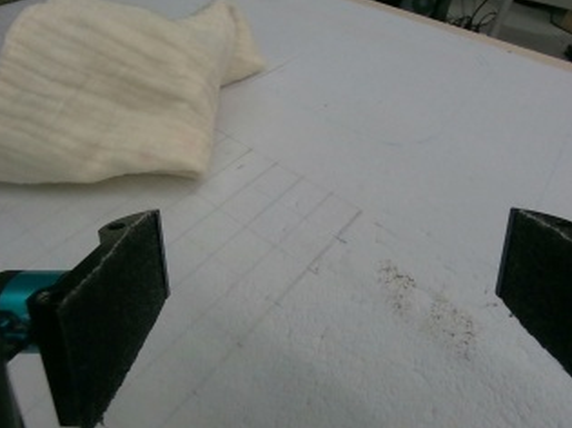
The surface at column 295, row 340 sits 16.0 centimeters from the camera.
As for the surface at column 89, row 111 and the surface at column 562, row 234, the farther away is the surface at column 89, row 111.
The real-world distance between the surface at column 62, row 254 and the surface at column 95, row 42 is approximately 10.3 centimeters.
